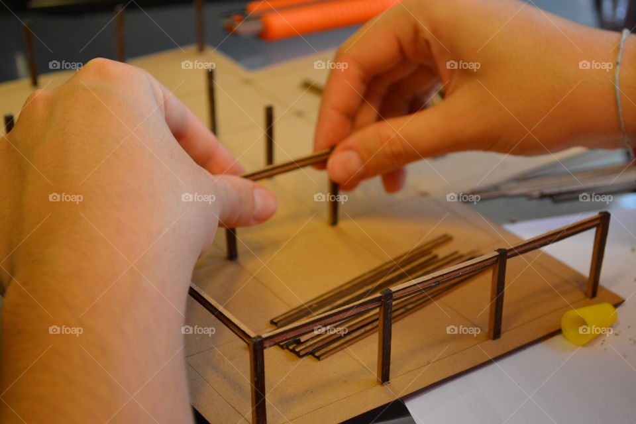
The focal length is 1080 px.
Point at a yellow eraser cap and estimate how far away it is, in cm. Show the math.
Location: (587, 322)
Edges: (563, 332), (615, 312)
Apparent size = sqrt((615 - 563)^2 + (332 - 312)^2) = 56 px
True size ≈ 2.3 cm
Depth = focal length * true size / apparent size = 1080 * 2.3 / 56 = 44.4 cm
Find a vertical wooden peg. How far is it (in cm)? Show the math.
Location: (497, 295)
Edges: (493, 339), (501, 249)
Apparent size = sqrt((501 - 493)^2 + (339 - 249)^2) = 90 px
True size ≈ 3.6 cm
Depth = focal length * true size / apparent size = 1080 * 3.6 / 90 = 43.2 cm
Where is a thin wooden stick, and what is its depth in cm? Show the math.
Location: (371, 317)
Edges: (294, 352), (470, 256)
Apparent size = sqrt((470 - 294)^2 + (352 - 256)^2) = 200 px
True size ≈ 7.9 cm
Depth = focal length * true size / apparent size = 1080 * 7.9 / 200 = 42.7 cm
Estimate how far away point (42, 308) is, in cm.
34.9
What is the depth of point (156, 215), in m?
0.369
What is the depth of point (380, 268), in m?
0.474
